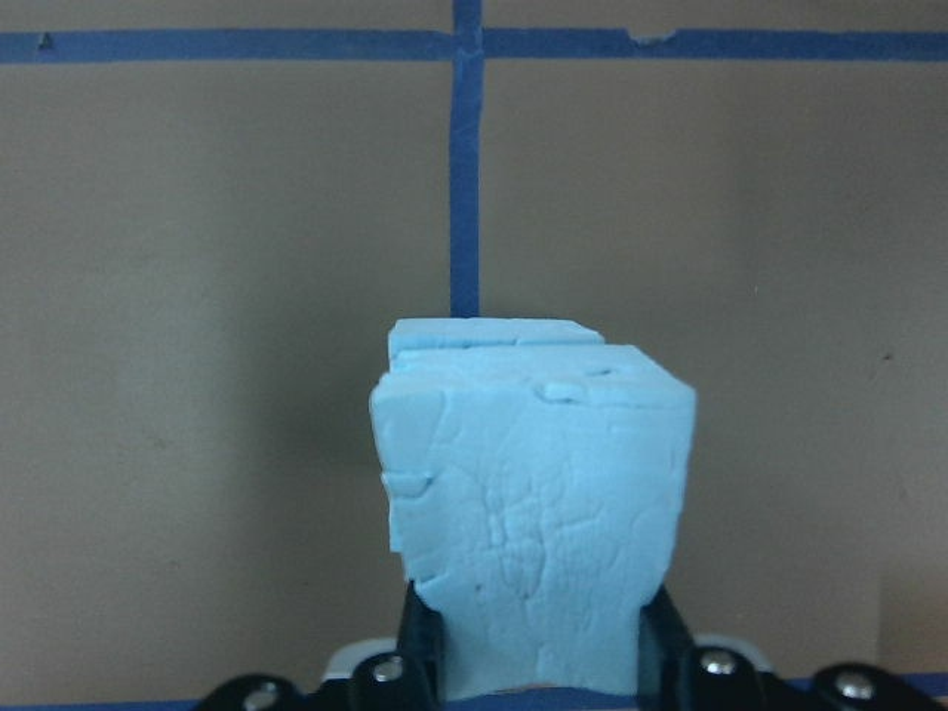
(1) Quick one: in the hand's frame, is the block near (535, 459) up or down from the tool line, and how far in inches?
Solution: Up 1.6 in.
